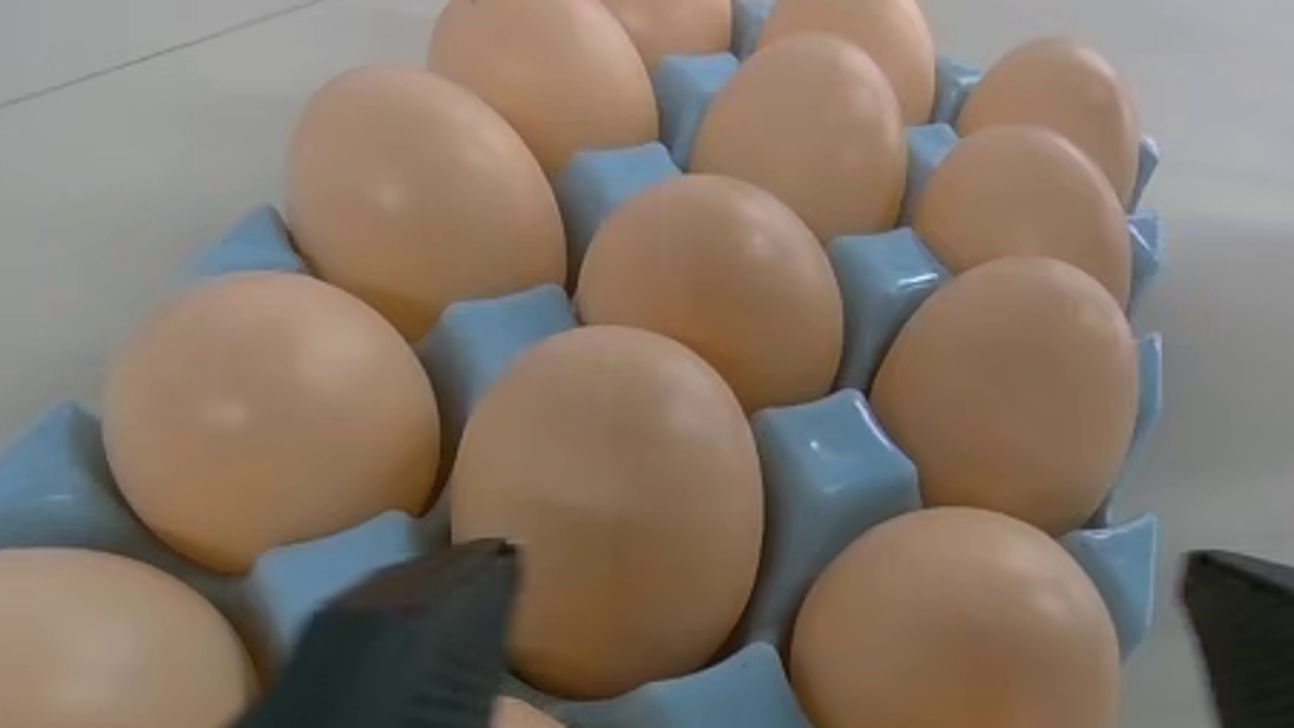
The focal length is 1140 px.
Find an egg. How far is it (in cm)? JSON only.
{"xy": [271, 418], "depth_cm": 12.5}
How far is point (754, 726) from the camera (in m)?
0.122
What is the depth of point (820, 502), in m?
0.143
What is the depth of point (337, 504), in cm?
13.0
